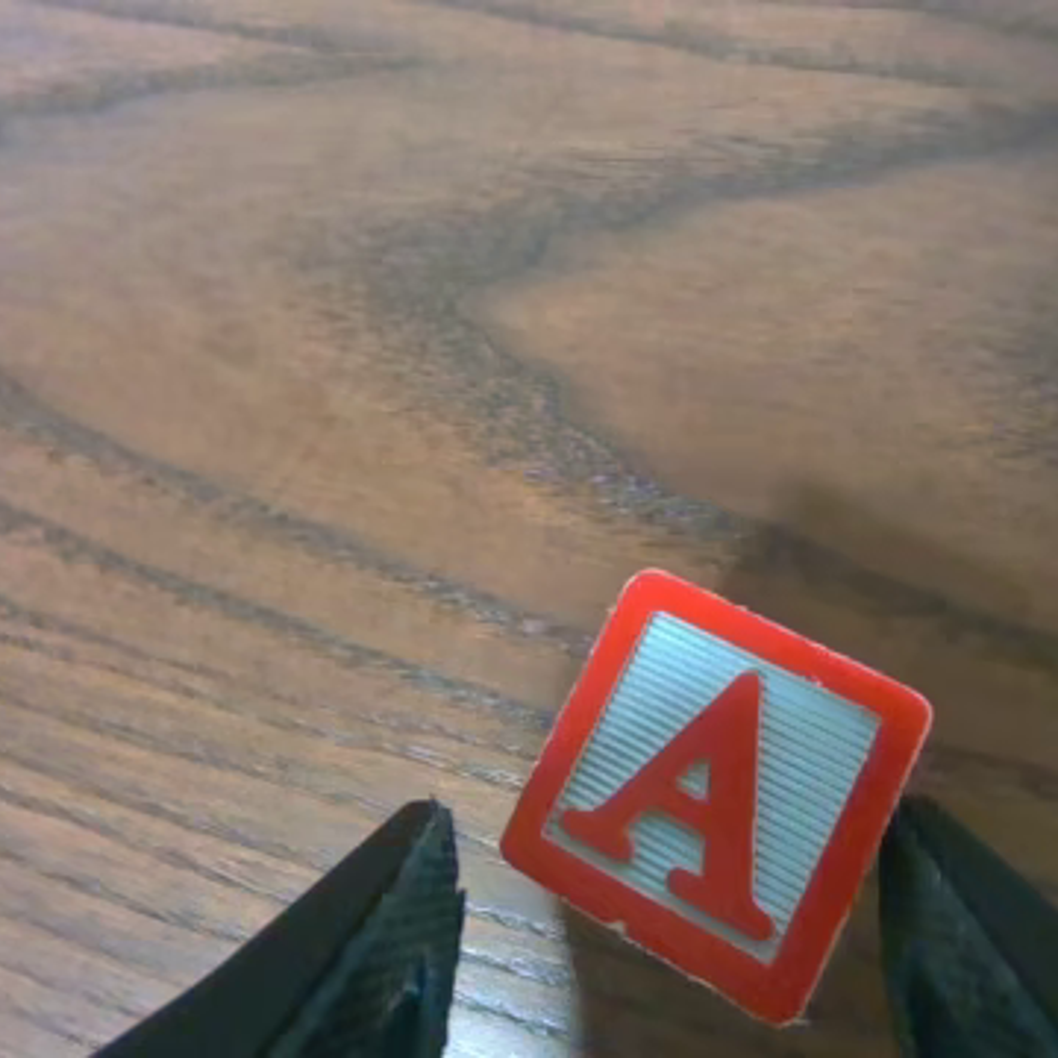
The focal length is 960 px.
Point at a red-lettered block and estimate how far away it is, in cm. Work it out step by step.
Position in the image: (733, 747)
Edges: (642, 945), (789, 634)
Size in pixels = √((789 - 642)² + (945 - 634)²) = 344 px
Actual size ≈ 2.8 cm
Depth = focal length · actual size / size in pixels = 960 · 2.8 / 344 = 7.8 cm
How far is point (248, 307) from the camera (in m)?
0.142
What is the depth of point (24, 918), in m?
0.123
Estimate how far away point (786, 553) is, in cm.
11.7
